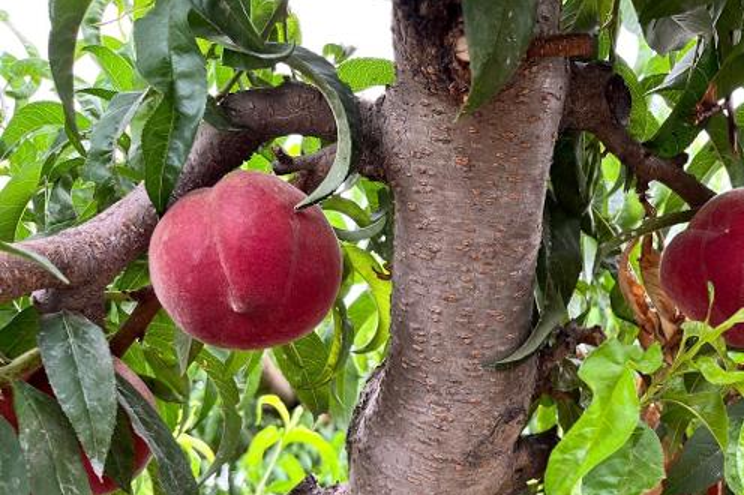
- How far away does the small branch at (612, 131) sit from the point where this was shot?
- 75.8 centimetres
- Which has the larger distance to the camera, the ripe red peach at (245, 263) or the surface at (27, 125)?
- the surface at (27, 125)
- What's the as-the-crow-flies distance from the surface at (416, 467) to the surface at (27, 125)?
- 29.8 centimetres
